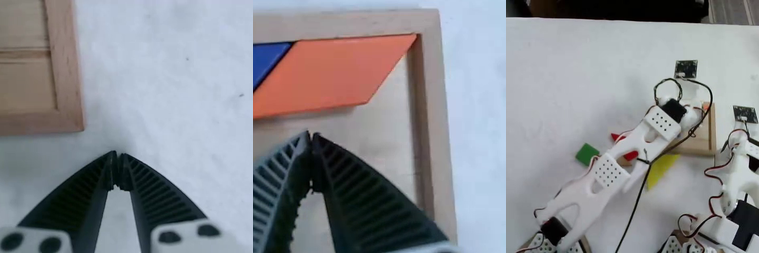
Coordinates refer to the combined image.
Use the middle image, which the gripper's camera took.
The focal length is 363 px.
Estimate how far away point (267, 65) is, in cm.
12.7
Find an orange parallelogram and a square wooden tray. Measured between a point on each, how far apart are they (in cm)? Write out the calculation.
Orange parallelogram: pixel (326, 75), depth ~ 13.3 cm
Square wooden tray: pixel (270, 22), depth ~ 12.9 cm
Gap across the image ~ 2.7 cm
Depth gap = 13.3 - 12.9 = 0.4 cm
Total distance = sqrt(gap across the image**2 + depth gap**2) = sqrt(2.7**2 + 0.4**2) = 2.7 cm
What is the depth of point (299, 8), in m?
0.143
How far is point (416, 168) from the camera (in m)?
0.153
